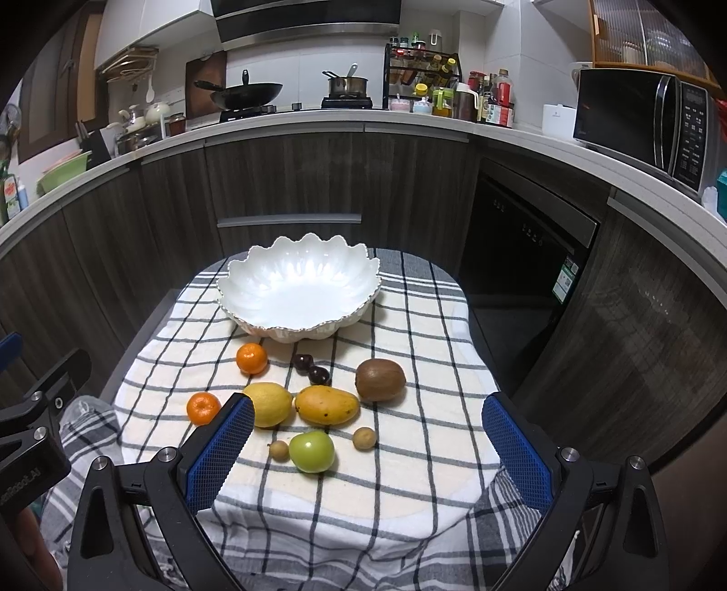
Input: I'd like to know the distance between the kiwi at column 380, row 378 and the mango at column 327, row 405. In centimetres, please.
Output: I get 6.9 centimetres.
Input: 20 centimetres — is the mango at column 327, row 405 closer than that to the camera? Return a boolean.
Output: False
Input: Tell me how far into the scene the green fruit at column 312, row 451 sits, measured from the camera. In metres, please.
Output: 0.253 metres or so.
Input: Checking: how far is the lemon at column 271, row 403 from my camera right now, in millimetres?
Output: The lemon at column 271, row 403 sits about 290 millimetres away.
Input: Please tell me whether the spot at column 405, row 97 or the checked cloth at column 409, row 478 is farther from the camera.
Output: It would be the spot at column 405, row 97.
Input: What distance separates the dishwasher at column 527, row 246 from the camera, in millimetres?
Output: 580 millimetres.
